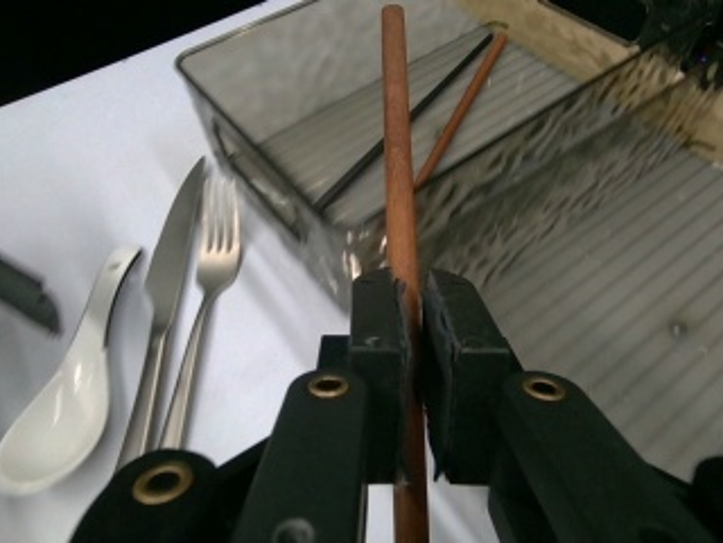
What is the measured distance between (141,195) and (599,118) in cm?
27.3

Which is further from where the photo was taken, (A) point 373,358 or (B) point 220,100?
(B) point 220,100

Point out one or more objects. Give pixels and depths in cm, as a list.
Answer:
- knife (168, 281): 26.8 cm
- fork (215, 270): 27.1 cm

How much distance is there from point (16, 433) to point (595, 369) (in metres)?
0.26

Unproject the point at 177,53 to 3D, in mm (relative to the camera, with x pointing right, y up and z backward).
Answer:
(-149, 176, -394)

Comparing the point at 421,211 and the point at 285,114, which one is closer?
the point at 421,211

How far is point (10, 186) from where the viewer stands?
0.32m

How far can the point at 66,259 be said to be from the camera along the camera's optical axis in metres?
0.28

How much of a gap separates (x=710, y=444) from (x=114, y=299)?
291mm

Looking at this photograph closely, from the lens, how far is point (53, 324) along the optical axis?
0.20 metres

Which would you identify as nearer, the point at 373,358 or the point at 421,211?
the point at 373,358

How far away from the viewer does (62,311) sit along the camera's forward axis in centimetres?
26.3

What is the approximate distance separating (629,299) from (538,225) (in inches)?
2.41

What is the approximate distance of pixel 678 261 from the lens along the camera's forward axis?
26.0 centimetres

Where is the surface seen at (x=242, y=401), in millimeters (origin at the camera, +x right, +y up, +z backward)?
(-56, -61, -232)

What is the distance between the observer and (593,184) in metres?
0.25

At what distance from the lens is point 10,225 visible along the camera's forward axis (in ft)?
0.99

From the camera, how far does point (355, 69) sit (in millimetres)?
340
